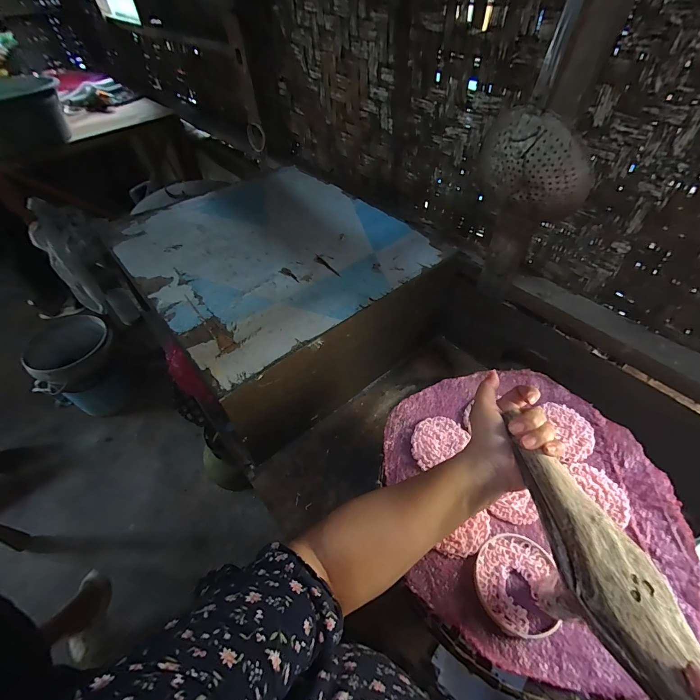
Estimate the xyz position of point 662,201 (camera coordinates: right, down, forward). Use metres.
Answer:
(0.520, -0.247, 0.583)

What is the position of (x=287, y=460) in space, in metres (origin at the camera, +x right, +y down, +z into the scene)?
(-0.118, 0.209, 0.661)

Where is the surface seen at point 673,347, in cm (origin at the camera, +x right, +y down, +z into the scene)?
(59.2, -0.4, 64.0)

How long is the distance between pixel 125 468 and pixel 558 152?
1.74 m

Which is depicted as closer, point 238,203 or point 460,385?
point 460,385

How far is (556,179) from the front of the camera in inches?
19.68

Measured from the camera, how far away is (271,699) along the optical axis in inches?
8.22

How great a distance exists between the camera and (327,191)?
87.7 centimetres

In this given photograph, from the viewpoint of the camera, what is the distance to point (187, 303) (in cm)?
60.5

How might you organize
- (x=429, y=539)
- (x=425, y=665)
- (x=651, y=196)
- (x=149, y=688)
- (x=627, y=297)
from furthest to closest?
1. (x=627, y=297)
2. (x=651, y=196)
3. (x=425, y=665)
4. (x=429, y=539)
5. (x=149, y=688)

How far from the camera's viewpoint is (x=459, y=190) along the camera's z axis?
853 mm

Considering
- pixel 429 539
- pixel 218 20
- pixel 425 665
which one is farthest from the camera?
pixel 218 20

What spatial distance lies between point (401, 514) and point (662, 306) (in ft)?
2.21

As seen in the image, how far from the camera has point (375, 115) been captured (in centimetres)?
90.0

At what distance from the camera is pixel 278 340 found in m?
0.55

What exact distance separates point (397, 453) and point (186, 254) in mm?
571

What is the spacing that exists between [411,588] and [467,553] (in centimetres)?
7.2

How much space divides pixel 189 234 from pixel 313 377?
0.43 m

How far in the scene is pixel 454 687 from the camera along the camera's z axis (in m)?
0.46

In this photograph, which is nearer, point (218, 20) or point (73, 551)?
point (218, 20)

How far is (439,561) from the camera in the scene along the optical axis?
37.6cm

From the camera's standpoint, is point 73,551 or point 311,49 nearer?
point 311,49

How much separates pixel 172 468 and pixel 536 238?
1.54m
